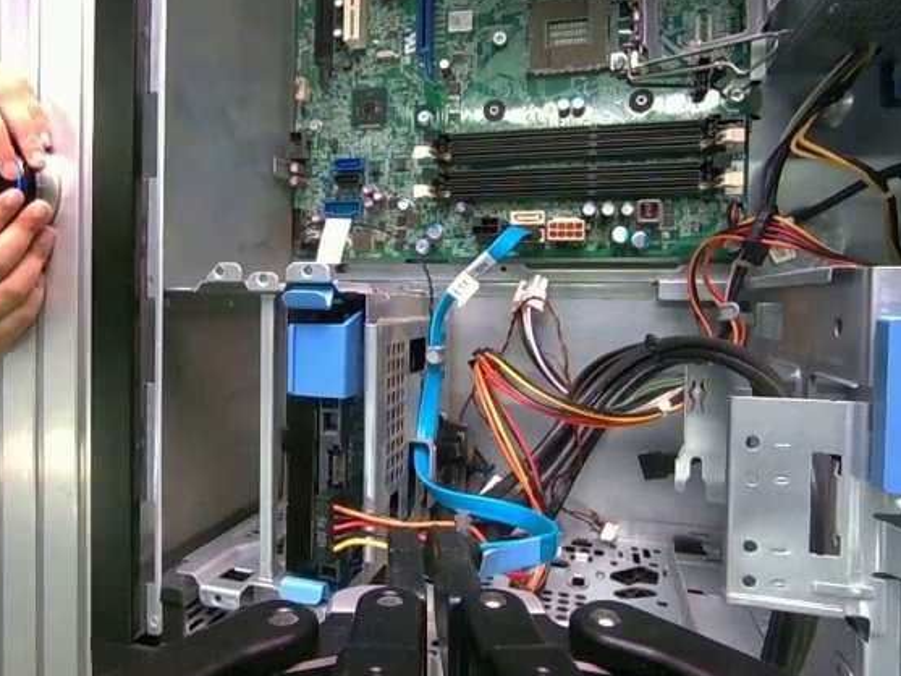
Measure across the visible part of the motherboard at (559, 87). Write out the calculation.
True size: about 24.6 cm
Endpoints: (295, 87), (751, 87)
Size in the image = 751 - 295 = 456 px
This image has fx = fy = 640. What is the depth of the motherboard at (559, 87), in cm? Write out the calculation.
Depth = focal length * true size / size in the image = 640 * 24.6 / 456 = 34.5 cm
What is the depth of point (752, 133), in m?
0.32
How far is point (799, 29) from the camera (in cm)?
27.0
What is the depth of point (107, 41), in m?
0.24
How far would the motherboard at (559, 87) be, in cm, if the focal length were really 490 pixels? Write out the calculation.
Depth = focal length * true size / size in the image = 490 * 24.6 / 456 = 26.4 cm
